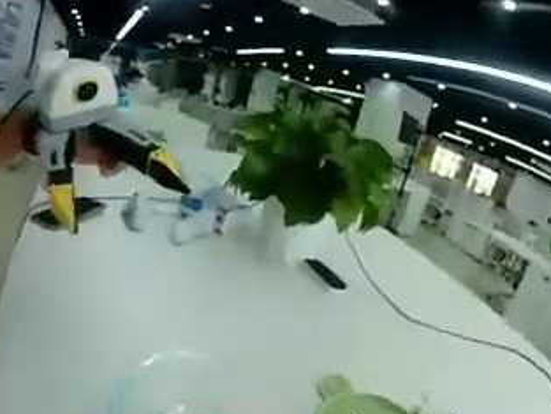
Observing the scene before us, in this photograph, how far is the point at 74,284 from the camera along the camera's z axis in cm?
47.6

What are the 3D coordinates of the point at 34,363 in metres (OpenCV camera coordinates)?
(-0.256, 0.158, 0.310)

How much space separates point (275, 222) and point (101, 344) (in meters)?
0.454

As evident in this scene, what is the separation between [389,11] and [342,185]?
151.62 inches

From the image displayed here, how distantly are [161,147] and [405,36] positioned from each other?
4560 millimetres

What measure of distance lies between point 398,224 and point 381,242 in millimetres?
3562

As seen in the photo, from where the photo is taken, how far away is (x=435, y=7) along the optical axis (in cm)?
312.9

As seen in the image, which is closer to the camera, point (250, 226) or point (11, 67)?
point (250, 226)

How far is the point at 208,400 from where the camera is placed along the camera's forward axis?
35.7 cm

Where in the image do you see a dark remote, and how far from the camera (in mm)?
[324, 272], 772 mm

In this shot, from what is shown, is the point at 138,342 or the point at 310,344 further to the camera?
the point at 310,344

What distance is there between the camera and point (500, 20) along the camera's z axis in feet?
8.808

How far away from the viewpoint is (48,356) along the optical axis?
0.328 meters

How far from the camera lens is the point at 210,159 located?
1.700 meters

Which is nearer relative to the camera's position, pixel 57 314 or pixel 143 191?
pixel 57 314

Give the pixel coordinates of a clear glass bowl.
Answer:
[139, 411]

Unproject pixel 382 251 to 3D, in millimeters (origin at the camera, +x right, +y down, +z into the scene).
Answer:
(340, 129, 1141)

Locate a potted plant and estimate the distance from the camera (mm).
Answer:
(315, 161), 670 mm

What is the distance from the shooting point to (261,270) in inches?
28.32

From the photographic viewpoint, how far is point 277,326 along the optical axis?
1.787 ft
